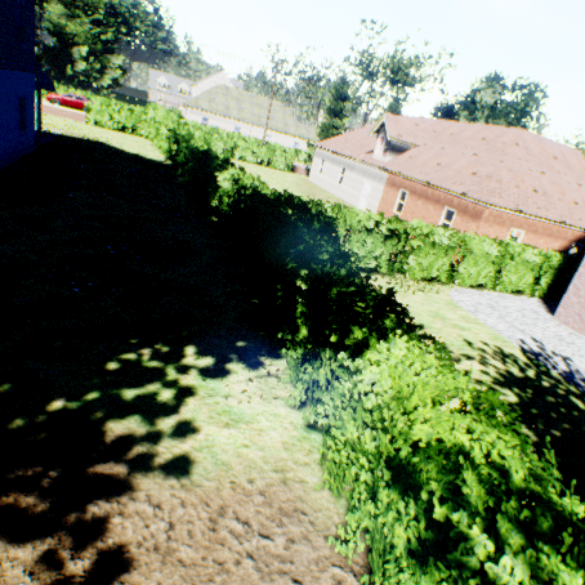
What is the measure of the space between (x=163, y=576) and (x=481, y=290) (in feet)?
56.2

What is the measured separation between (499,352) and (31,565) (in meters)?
11.5

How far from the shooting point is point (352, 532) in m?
4.41

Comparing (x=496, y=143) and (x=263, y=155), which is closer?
(x=496, y=143)

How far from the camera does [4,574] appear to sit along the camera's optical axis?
3.77m

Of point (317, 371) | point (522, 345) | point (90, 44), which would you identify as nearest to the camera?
point (317, 371)

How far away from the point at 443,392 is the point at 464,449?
114cm

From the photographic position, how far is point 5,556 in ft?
12.8

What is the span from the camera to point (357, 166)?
110 feet

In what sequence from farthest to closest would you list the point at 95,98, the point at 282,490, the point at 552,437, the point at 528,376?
1. the point at 95,98
2. the point at 528,376
3. the point at 552,437
4. the point at 282,490

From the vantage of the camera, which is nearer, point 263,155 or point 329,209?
point 329,209

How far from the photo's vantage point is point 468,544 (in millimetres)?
2611

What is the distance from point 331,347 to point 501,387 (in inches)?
210

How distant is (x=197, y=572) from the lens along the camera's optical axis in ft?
13.5

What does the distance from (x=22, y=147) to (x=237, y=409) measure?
1904 cm

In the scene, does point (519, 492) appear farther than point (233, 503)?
No

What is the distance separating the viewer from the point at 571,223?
22.3 metres

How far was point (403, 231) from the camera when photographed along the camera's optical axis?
1550 centimetres

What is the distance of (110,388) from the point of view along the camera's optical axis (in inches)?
252

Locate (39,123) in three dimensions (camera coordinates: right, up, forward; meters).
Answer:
(-14.54, 9.73, 25.17)

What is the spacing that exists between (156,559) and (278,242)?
676 cm

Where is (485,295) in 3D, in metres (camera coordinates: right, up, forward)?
(8.27, -0.16, 17.19)

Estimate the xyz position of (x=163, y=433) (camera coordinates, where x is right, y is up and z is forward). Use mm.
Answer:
(-1786, -1974, 5775)
